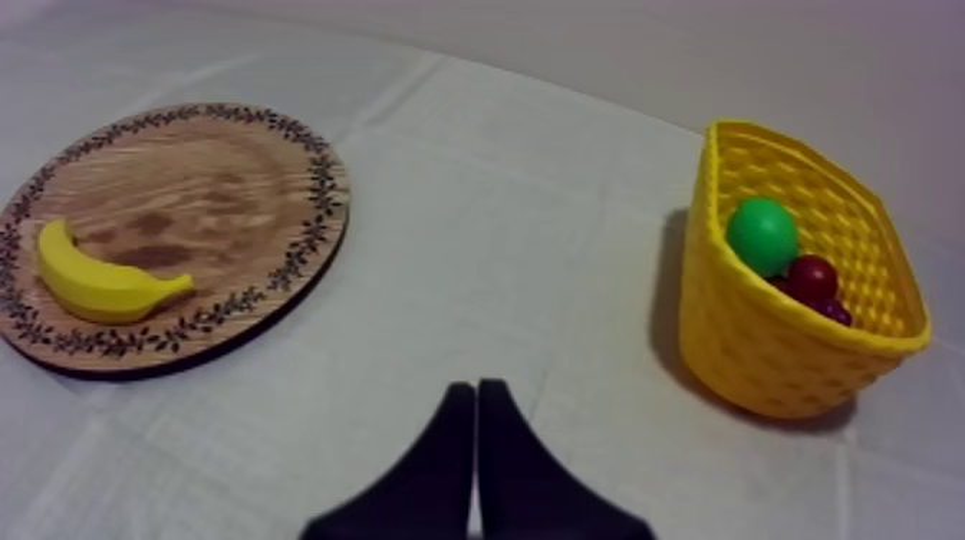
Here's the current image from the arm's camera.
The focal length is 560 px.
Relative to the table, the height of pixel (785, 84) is 9.5 centimeters.
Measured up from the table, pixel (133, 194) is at 0.0 centimeters.
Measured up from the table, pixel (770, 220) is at 5.4 centimeters.
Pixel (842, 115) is 9.1 centimeters above the table.
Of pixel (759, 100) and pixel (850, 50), pixel (850, 50) is higher.
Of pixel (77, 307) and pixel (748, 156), pixel (77, 307) is lower.
